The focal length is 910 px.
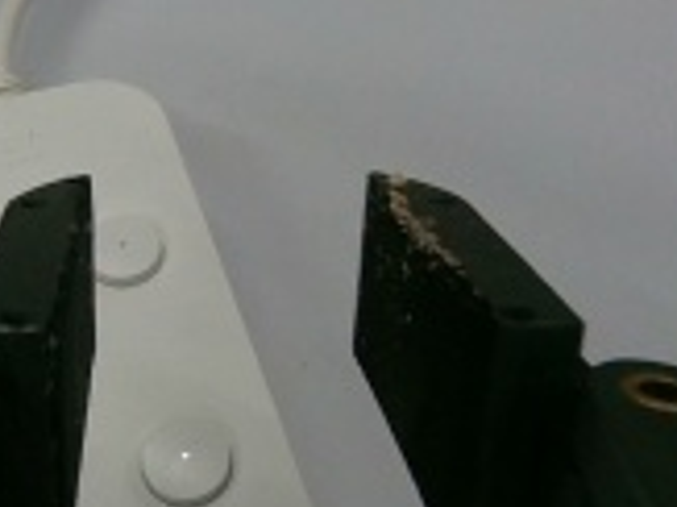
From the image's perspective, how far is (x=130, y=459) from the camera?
139mm

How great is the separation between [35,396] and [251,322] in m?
0.118

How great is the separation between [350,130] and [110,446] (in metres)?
0.110

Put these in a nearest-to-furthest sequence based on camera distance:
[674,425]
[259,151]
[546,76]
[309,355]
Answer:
1. [674,425]
2. [309,355]
3. [259,151]
4. [546,76]

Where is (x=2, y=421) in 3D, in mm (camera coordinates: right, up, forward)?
(-28, -14, 72)

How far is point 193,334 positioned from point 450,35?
0.419 ft

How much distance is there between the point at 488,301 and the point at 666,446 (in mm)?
17

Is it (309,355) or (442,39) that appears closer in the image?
(309,355)

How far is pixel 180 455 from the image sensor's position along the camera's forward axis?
0.456ft

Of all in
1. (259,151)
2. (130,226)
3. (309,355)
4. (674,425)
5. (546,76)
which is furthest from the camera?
(546,76)

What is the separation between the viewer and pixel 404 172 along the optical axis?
0.713ft

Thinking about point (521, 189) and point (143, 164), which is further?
point (521, 189)

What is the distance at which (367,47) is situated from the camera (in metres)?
0.240

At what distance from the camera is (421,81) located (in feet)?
0.771

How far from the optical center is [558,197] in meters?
0.217

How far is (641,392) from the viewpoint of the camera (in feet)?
0.254

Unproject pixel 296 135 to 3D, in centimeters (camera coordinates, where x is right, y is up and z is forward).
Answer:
(-1.1, 2.9, 22.1)

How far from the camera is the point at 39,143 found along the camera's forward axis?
0.173 m

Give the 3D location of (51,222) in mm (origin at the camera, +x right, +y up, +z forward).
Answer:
(-30, 3, 91)

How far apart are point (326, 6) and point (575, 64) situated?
0.214ft

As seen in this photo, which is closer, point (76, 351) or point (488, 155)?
point (76, 351)

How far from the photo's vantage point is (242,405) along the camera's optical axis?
0.147 meters

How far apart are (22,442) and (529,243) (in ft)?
0.501
